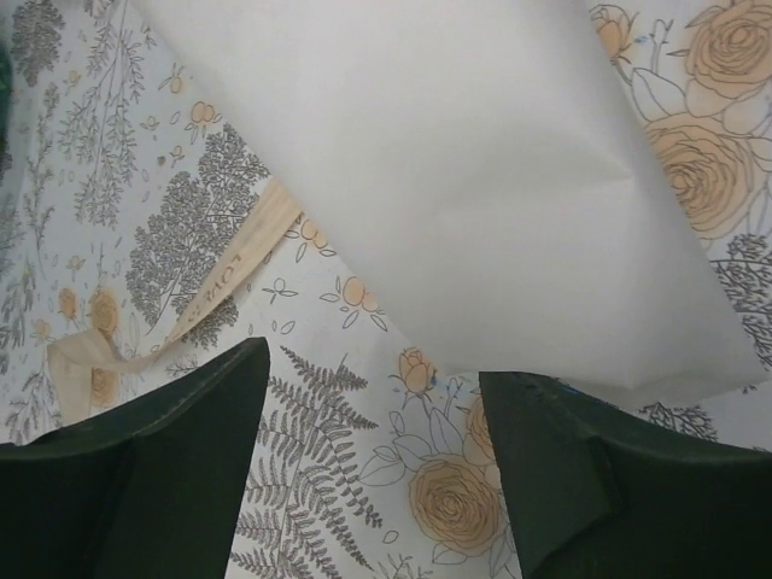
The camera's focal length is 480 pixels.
<question>Please compare the paper located at column 460, row 139 and the cream ribbon located at column 81, row 352 and say which is nearer to the camera.</question>
<answer>The paper.</answer>
<question>Guess how far the rose located at column 454, row 506 is from the lens. (Unit: inches) No need to be exact.</question>
<answer>8 inches.</answer>
<question>Is the width of the rose located at column 454, row 506 above 0.9 inches?</question>
<answer>Yes.</answer>
<question>The rose located at column 454, row 506 is how far from the cream ribbon located at column 81, row 352, in inches? No need to be exact.</question>
<answer>9 inches.</answer>
